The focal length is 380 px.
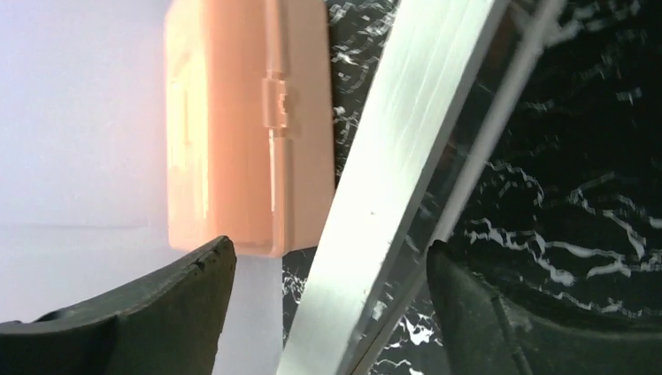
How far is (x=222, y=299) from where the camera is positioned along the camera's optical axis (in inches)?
5.24

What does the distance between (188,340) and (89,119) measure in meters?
0.623

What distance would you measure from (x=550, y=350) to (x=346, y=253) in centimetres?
6.0

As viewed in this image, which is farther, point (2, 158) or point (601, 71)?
point (2, 158)

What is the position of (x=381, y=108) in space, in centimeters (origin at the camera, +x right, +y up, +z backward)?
(1.3, 2.0, -9.9)

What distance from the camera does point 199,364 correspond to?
0.368ft

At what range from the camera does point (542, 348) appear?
0.219ft

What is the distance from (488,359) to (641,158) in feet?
0.962

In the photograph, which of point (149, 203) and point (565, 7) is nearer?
point (565, 7)

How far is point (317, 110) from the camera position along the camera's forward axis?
589 mm

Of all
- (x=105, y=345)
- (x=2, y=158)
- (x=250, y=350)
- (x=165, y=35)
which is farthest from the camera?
(x=250, y=350)

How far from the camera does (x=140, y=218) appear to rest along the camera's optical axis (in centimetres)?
63.4

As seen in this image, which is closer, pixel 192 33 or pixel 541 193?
pixel 541 193

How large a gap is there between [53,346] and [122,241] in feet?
2.102

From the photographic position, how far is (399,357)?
492 millimetres

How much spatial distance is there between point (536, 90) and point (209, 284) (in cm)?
35.5

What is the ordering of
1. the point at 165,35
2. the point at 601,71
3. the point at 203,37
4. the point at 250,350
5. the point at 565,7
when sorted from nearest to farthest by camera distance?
1. the point at 601,71
2. the point at 565,7
3. the point at 203,37
4. the point at 165,35
5. the point at 250,350

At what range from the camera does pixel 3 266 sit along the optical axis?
0.535 meters

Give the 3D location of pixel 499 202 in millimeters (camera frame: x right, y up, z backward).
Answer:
(172, -15, -386)

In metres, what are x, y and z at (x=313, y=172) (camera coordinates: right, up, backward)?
(-0.025, 0.021, -0.574)

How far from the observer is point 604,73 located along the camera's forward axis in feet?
1.032

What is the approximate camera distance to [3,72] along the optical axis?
1.806 feet
